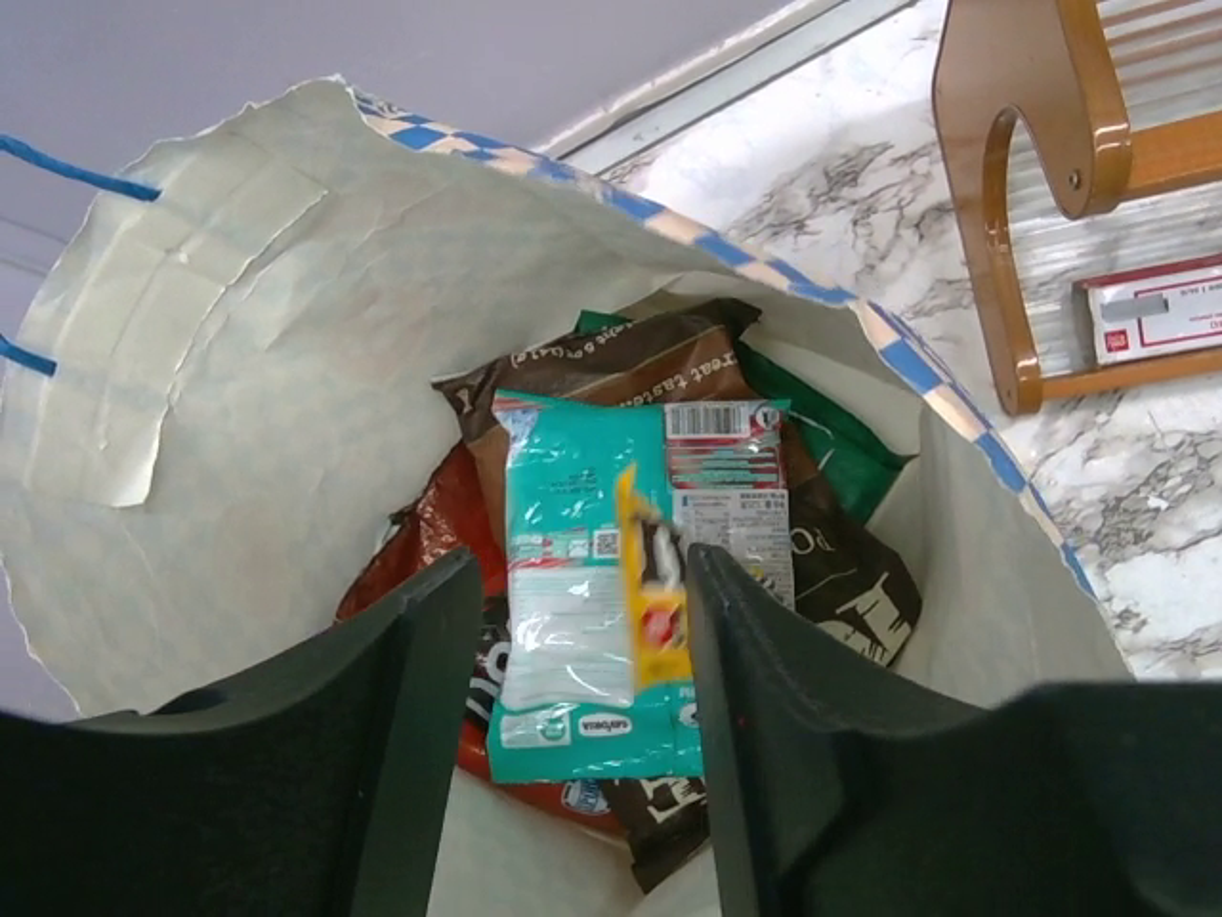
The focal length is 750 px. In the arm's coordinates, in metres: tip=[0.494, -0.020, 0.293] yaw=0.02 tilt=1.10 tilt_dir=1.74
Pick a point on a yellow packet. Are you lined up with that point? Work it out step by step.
Yellow packet: at (650, 595)
Spot straight below the gripper: (737, 598)
Gap right in the image ≈ -0.022 m
Gap up in the image ≈ -0.002 m
Image right, in the arm's axes = (cos(yaw), sin(yaw)) = (cos(0.02), sin(0.02)) = (1.000, 0.020)
Image up, in the arm's axes = (-sin(yaw), cos(yaw)) = (-0.020, 1.000)
Move = gap right × image right + gap up × image up = -0.022 × (1.000, 0.020) + (-0.002) × (-0.020, 1.000) = (-0.022, -0.002) m
Goal = tip + move = (0.494, -0.020) + (-0.022, -0.002) = (0.472, -0.022) m
Distance to move = √((-0.022)² + (-0.002)²) = 0.022 m
Lined up (within 0.02 m)? 0.022 ≥ 0.02, so no
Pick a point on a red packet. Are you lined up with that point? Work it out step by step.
Red packet: at (411, 554)
Spot straight below the gripper: (737, 598)
Gap right in the image ≈ -0.141 m
Gap up in the image ≈ 0.019 m
Image right, in the arm's axes = (cos(yaw), sin(yaw)) = (cos(0.02), sin(0.02)) = (1.000, 0.020)
Image up, in the arm's axes = (-sin(yaw), cos(yaw)) = (-0.020, 1.000)
Move = gap right × image right + gap up × image up = -0.141 × (1.000, 0.020) + 0.019 × (-0.020, 1.000) = (-0.141, 0.016) m
Goal = tip + move = (0.494, -0.020) + (-0.141, 0.016) = (0.353, -0.004) m
Distance to move = √((-0.141)² + 0.016²) = 0.142 m
Lined up (within 0.02 m)? 0.142 ≥ 0.02, so no
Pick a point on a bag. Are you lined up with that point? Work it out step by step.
Bag: at (193, 383)
Spot straight below the gripper: (737, 598)
Gap right in the image ≈ -0.179 m
Gap up in the image ≈ 0.077 m
Image right, in the arm's axes = (cos(yaw), sin(yaw)) = (cos(0.02), sin(0.02)) = (1.000, 0.020)
Image up, in the arm's axes = (-sin(yaw), cos(yaw)) = (-0.020, 1.000)
Move = gap right × image right + gap up × image up = -0.179 × (1.000, 0.020) + 0.077 × (-0.020, 1.000) = (-0.181, 0.073) m
Goal = tip + move = (0.494, -0.020) + (-0.181, 0.073) = (0.313, 0.053) m
Distance to move = √((-0.181)² + 0.073²) = 0.195 m
Lined up (within 0.02 m)? 0.195 ≥ 0.02, so no
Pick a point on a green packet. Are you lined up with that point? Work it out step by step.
Green packet: at (821, 449)
Spot straight below the gripper: (737, 598)
Gap right in the image ≈ 0.049 m
Gap up in the image ≈ 0.072 m
Image right, in the arm's axes = (cos(yaw), sin(yaw)) = (cos(0.02), sin(0.02)) = (1.000, 0.020)
Image up, in the arm's axes = (-sin(yaw), cos(yaw)) = (-0.020, 1.000)
Move = gap right × image right + gap up × image up = 0.049 × (1.000, 0.020) + 0.072 × (-0.020, 1.000) = (0.048, 0.073) m
Goal = tip + move = (0.494, -0.020) + (0.048, 0.073) = (0.542, 0.053) m
Distance to move = √(0.048² + 0.073²) = 0.087 m
Lined up (within 0.02 m)? 0.087 ≥ 0.02, so no
